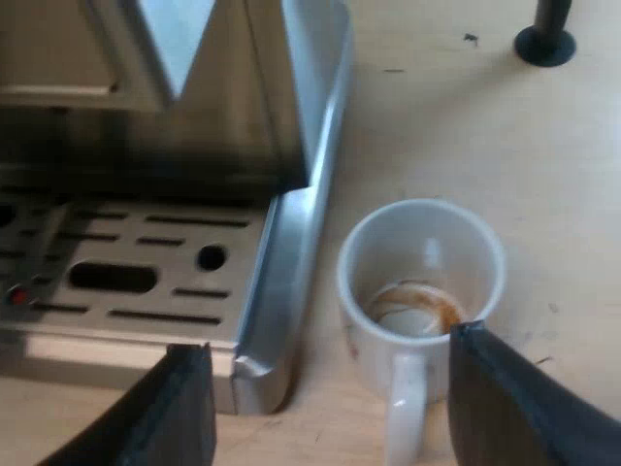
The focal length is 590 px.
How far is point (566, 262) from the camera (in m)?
0.40
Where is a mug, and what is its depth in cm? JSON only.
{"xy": [422, 262], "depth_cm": 35.5}
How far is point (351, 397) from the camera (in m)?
0.36
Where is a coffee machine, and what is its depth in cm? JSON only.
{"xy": [146, 272], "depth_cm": 36.2}
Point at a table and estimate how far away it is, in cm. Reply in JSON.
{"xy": [485, 126], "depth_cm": 46.4}
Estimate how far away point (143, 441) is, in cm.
8.3
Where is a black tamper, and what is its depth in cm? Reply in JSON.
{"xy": [545, 39], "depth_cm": 48.5}
